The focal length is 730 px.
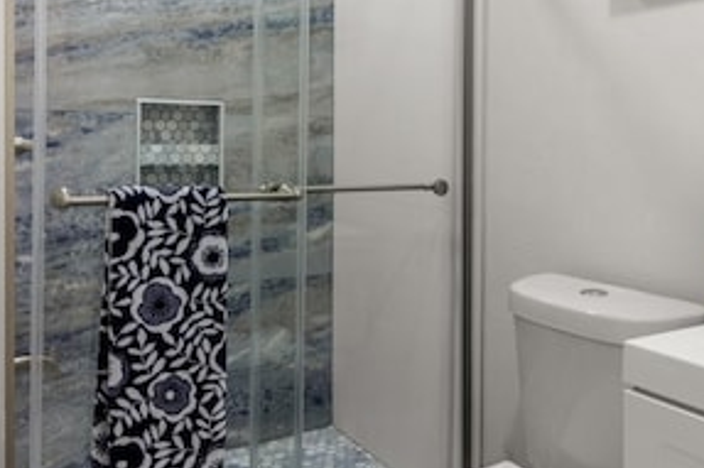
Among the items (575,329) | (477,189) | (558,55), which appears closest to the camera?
(575,329)

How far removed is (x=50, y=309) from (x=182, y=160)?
0.54 metres

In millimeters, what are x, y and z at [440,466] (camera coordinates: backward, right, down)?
(-2173, 257, 656)

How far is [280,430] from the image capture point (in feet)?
6.52

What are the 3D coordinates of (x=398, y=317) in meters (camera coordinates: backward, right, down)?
(-2.22, 0.14, 0.24)

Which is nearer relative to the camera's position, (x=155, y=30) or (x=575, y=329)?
(x=575, y=329)

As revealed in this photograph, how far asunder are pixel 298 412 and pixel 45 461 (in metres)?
0.62

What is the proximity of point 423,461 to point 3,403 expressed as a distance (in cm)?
120

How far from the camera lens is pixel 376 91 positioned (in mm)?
2065

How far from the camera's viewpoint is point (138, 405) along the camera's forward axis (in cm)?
174

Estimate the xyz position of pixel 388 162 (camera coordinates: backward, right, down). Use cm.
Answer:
(-211, 11, -21)

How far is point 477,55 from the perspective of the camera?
198 cm

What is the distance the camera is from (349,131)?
6.68 feet

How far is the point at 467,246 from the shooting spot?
2.09 metres

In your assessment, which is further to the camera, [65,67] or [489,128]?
[489,128]

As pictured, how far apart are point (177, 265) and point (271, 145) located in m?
0.37

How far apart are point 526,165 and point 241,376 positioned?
91cm

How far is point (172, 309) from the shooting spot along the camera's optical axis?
1.74 metres

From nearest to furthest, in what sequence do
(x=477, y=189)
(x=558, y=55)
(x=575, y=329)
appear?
1. (x=575, y=329)
2. (x=558, y=55)
3. (x=477, y=189)

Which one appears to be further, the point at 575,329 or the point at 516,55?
the point at 516,55

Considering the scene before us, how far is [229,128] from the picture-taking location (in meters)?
1.77

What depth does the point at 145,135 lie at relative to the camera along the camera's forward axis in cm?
173

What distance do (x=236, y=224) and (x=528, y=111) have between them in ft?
2.60
